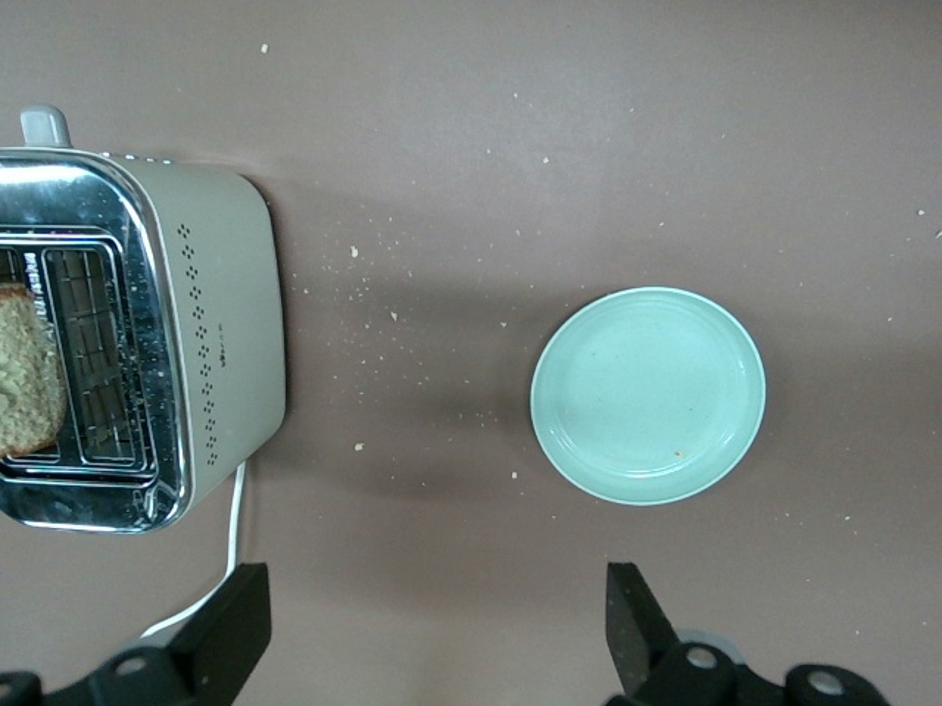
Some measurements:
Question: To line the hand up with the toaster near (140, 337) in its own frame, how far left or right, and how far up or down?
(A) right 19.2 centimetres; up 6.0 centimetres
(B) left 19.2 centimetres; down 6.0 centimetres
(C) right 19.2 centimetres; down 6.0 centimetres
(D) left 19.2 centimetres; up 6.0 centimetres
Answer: D

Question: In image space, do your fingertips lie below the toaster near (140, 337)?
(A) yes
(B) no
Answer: A

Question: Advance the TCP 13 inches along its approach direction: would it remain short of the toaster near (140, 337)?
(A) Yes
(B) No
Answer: B

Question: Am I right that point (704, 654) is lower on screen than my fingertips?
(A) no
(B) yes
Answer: B

